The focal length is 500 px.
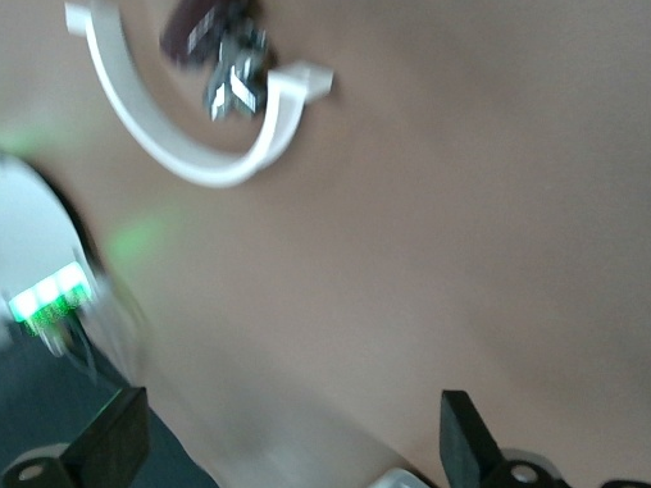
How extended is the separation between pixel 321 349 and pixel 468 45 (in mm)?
263

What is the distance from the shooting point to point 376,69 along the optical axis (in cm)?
24.6

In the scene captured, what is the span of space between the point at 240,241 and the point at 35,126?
25.3 cm

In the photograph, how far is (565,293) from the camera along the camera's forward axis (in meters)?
0.255

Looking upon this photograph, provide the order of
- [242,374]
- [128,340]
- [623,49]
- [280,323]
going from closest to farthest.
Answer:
[623,49] → [280,323] → [242,374] → [128,340]

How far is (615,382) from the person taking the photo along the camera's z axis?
26.6 cm

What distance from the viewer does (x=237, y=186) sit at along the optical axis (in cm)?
35.1

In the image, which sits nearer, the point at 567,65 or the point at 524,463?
the point at 524,463

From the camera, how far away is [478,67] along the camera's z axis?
21.8cm

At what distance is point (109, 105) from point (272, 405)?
31.6 cm

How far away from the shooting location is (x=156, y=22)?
0.310m

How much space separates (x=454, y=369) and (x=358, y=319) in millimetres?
73

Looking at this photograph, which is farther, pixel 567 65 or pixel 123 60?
pixel 123 60

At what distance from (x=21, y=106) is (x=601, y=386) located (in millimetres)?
524

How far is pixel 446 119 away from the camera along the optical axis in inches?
9.43

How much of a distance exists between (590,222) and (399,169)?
0.097 m

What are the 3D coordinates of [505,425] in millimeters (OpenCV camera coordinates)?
(119, 121, 331)

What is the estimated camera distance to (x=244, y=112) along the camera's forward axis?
0.288 meters

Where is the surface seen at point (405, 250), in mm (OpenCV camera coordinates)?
(48, 4, 298)

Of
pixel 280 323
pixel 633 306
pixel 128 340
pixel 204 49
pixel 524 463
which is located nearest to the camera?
pixel 524 463

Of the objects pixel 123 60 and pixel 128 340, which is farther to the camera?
pixel 128 340

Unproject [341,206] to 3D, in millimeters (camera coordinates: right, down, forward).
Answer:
(10, -23, 307)

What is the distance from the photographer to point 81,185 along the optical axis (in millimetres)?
478
